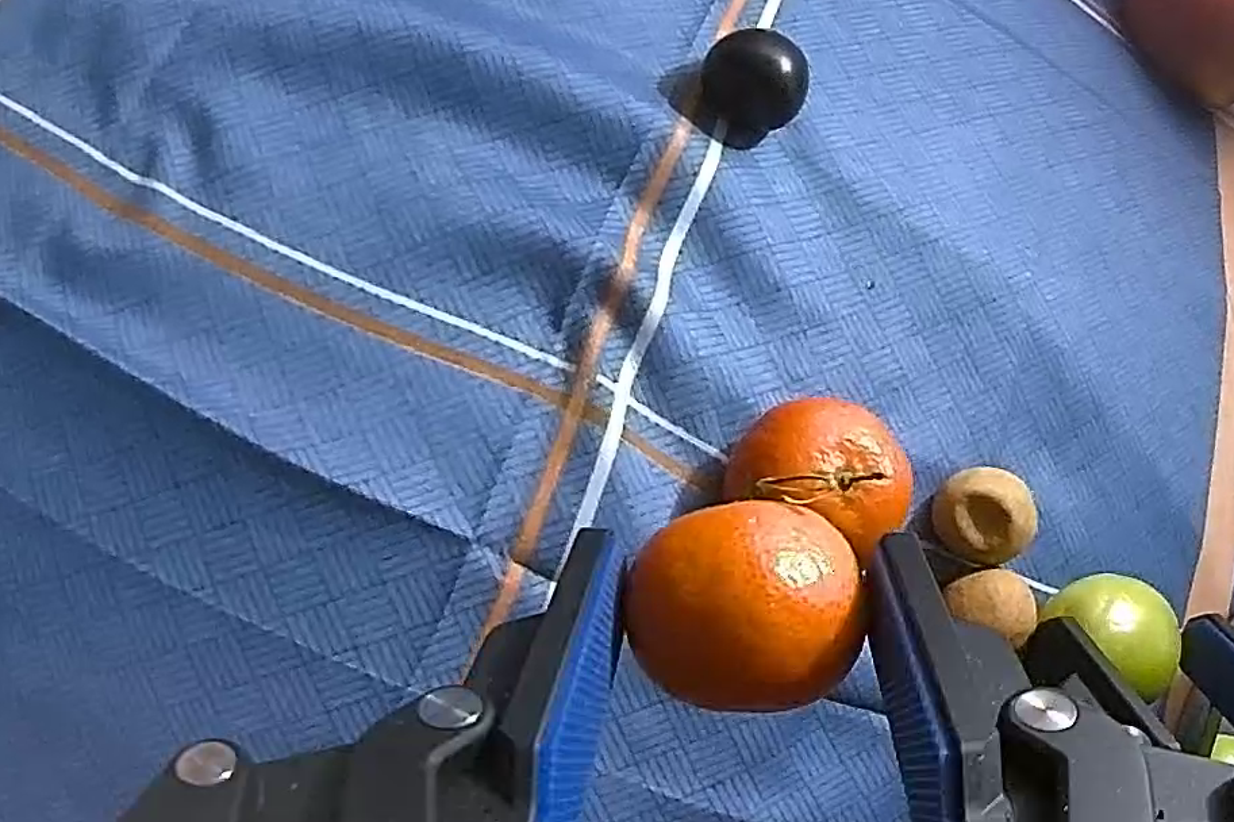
A laser rangefinder at the camera fires one pulse that strikes both the small orange at pixel (748,598) and the green fruit at pixel (1130,622). Does the reflection off the small orange at pixel (748,598) come back earlier?
=> yes
If you cut the photo vertically between the small orange at pixel (748,598) and the green fruit at pixel (1130,622), would the green fruit at pixel (1130,622) be on the left-hand piece?
=> no
To slide the small orange at pixel (748,598) until it touches the green fruit at pixel (1130,622), which way, left or right, must the small orange at pixel (748,598) be pushed as seen in the image?
=> right
If an ultrasonic sensor beside the lens pinged both, which echo would return first: the green fruit at pixel (1130,622) or the small orange at pixel (748,598)?
=> the small orange
